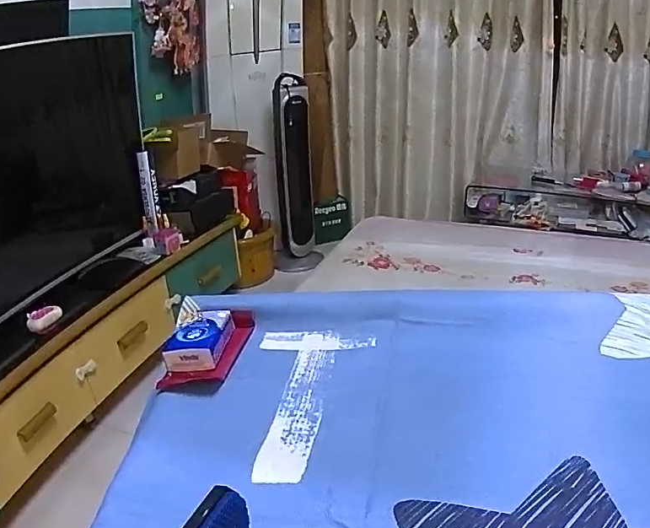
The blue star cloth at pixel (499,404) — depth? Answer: 39.2 cm.
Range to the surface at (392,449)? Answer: 36.1 cm.
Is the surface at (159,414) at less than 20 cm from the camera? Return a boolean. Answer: False
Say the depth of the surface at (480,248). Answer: 220.1 cm.
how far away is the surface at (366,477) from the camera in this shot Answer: 33.7 cm.
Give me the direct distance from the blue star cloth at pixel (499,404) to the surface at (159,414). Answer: 29.5 cm.
